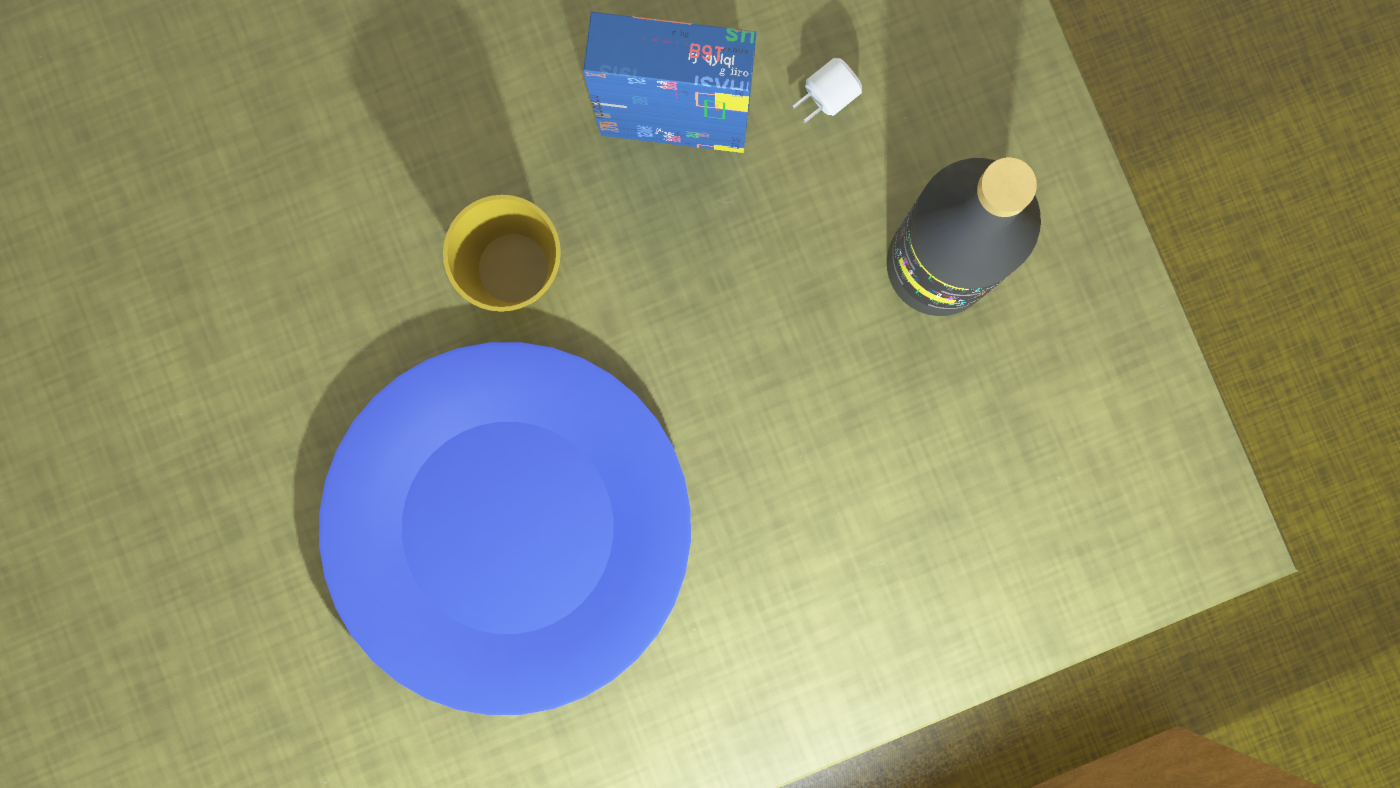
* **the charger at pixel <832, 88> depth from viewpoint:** 1.29 metres
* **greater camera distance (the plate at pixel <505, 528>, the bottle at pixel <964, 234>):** the plate
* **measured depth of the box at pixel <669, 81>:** 1.13 metres
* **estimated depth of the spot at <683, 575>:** 1.27 metres
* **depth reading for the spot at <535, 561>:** 1.29 metres
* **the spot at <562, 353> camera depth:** 1.29 metres
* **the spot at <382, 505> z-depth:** 1.29 metres
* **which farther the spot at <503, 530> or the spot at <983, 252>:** the spot at <503, 530>
